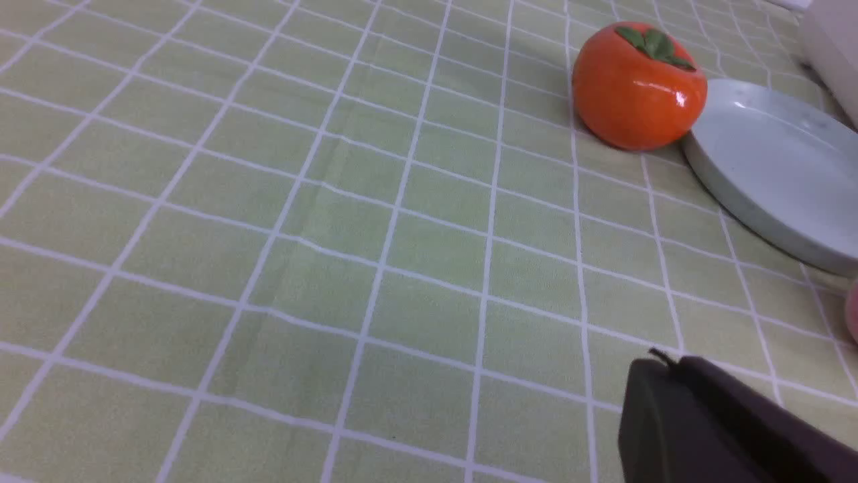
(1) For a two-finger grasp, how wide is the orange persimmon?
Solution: About 0.079 m.
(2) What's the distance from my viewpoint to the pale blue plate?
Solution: 0.413 m or so.
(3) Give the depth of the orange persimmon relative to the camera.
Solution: The depth is 0.338 m.
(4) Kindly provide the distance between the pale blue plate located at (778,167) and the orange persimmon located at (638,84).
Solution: 0.146 m
